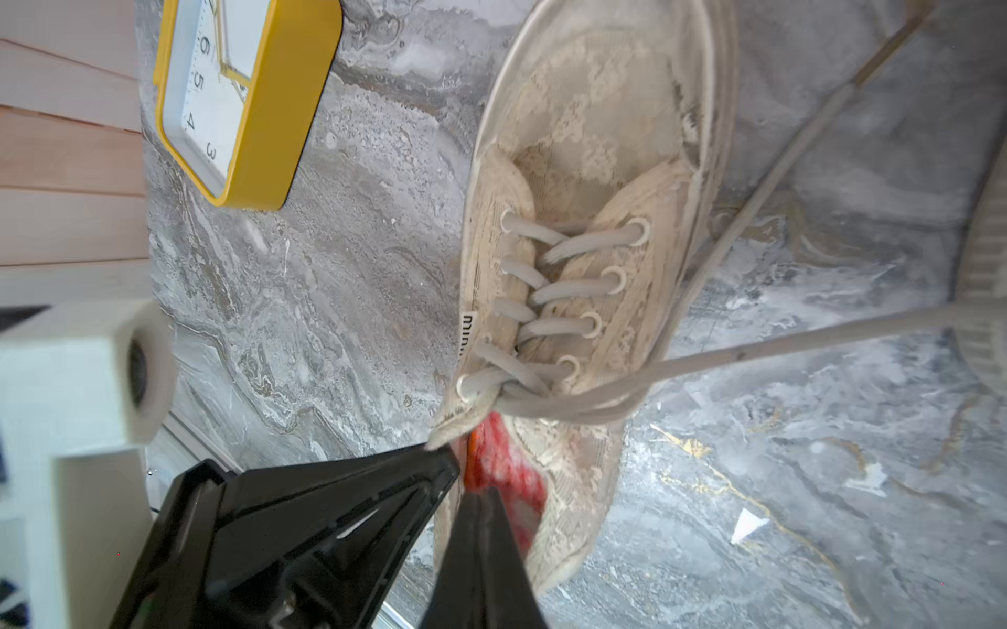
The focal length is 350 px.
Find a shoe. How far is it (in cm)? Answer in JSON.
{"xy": [606, 129], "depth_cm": 12.8}
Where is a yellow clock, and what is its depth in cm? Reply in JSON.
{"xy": [243, 53], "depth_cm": 21.6}
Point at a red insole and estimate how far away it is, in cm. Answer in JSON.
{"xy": [498, 468], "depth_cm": 12.9}
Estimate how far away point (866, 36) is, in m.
0.12
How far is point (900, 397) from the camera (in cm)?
13.0
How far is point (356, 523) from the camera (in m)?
0.13
